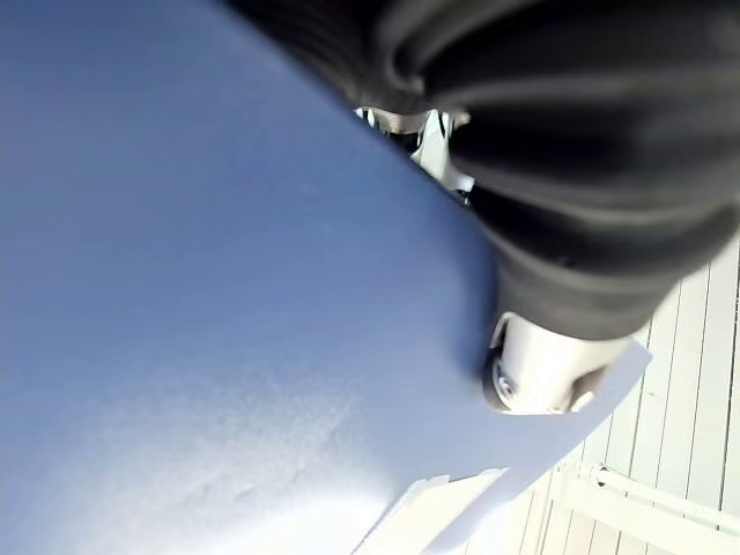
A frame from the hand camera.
* **the spot at x=507, y=368 camera distance (m):** 0.09
* **d(the spot at x=331, y=524, the spot at x=125, y=297) (m):** 0.10
* **3D dist the spot at x=507, y=368 to the spot at x=82, y=530 (m):** 0.10
* **range to the spot at x=125, y=297 (m):** 0.06
* **nearer item, the spot at x=95, y=507 vs the spot at x=331, y=524:** spot at x=95, y=507
* **camera-to-spot at x=195, y=531 distance (m):** 0.08
* **depth to the spot at x=82, y=530 (m):** 0.07
* **depth at the spot at x=227, y=453 (m):** 0.08
